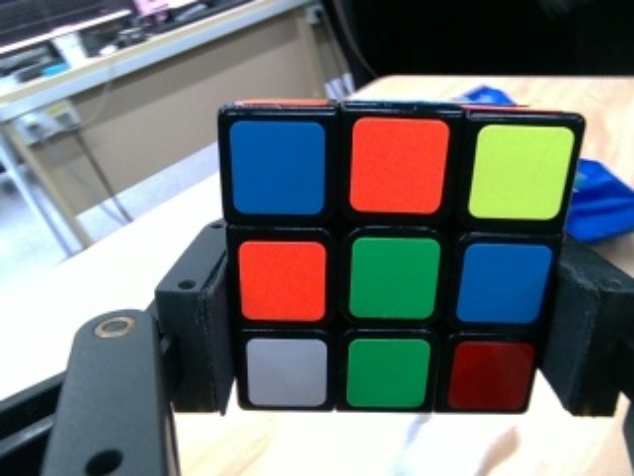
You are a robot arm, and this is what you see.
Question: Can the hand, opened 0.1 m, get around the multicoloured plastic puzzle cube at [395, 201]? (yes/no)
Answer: Yes.

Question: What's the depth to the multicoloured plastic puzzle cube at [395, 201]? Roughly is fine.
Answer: Maybe 0.08 m.

